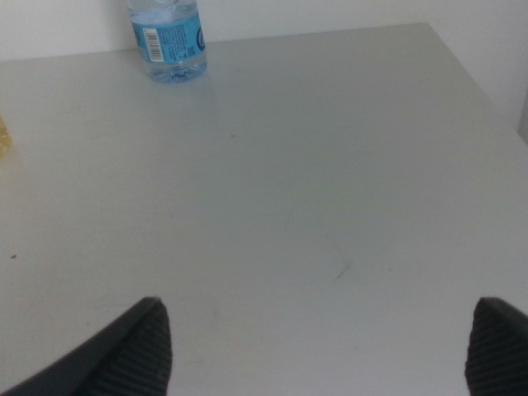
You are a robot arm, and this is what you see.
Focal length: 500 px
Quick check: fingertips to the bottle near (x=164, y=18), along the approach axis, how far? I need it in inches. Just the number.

16.2

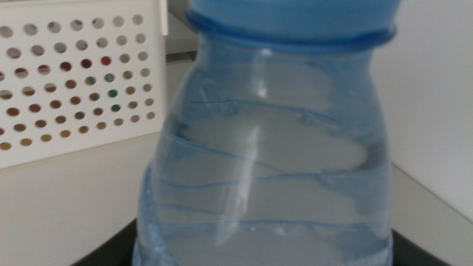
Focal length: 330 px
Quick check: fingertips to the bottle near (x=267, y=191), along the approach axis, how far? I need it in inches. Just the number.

6.3

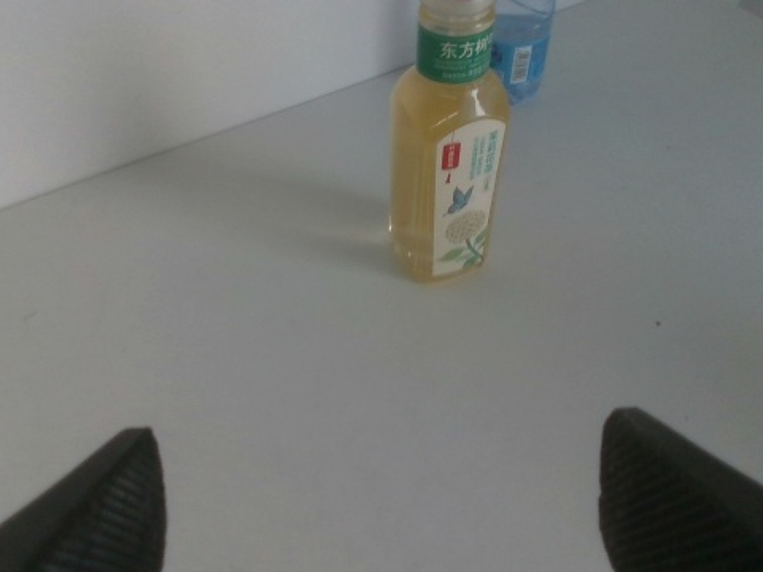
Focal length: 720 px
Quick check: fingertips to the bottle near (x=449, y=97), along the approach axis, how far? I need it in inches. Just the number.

11.6

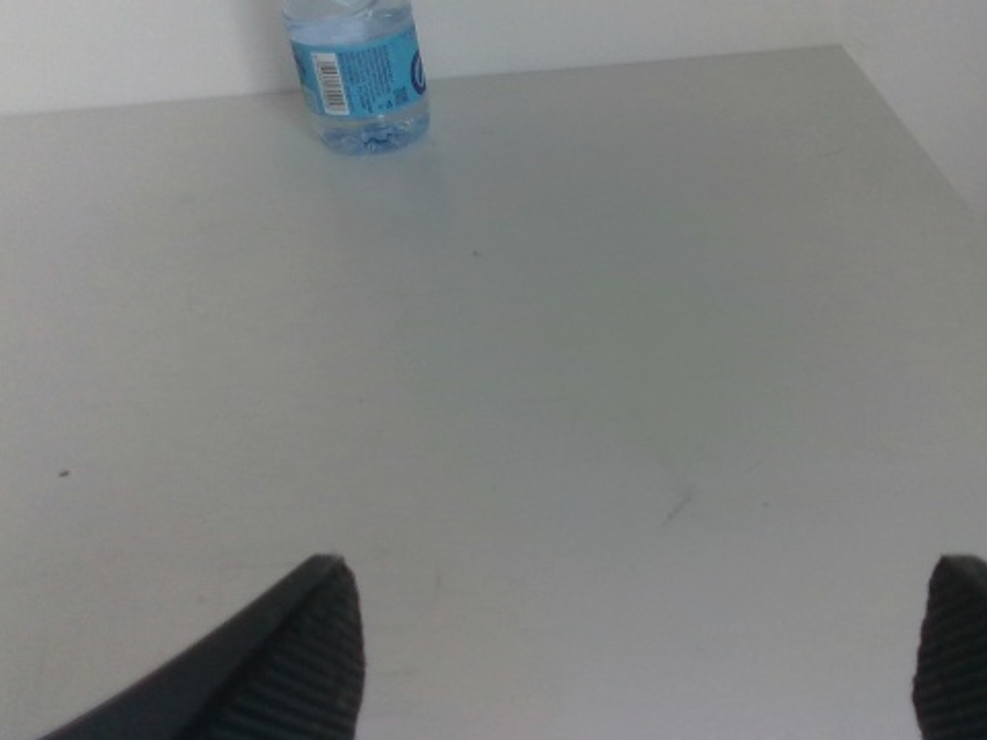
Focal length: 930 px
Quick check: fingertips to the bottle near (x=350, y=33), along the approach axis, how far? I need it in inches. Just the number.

16.3

